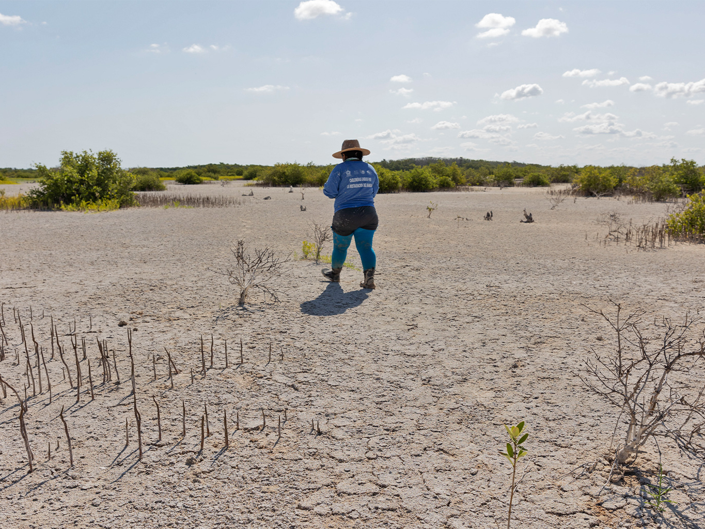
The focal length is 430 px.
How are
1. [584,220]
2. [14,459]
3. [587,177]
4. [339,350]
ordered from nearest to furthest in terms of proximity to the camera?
[14,459], [339,350], [584,220], [587,177]

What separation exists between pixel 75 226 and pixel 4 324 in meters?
8.32

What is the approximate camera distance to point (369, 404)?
3008mm

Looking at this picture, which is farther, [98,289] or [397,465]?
[98,289]

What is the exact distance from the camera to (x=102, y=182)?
54.4 ft

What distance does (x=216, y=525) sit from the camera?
6.51ft

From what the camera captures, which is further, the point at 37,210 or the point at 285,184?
the point at 285,184

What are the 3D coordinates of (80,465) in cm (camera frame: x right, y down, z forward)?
(-147, 108, 238)

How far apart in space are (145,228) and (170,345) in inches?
338

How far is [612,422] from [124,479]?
2.90 metres

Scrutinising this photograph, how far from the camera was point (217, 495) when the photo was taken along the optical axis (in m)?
2.17

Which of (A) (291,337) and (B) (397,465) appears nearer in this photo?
(B) (397,465)

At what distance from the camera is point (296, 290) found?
585cm

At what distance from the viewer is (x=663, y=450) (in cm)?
247

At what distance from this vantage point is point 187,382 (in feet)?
10.9

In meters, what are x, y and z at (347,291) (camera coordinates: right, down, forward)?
(-0.06, 0.36, 5.88)

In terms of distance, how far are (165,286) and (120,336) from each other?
1.76 m

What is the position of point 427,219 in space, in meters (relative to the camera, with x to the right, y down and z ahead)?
(2.50, -1.49, 14.28)

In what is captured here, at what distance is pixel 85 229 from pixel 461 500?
11801 millimetres

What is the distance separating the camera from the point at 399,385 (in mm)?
3264

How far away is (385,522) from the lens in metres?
2.01

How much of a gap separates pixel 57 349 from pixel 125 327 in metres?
0.63

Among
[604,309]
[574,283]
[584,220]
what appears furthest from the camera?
[584,220]
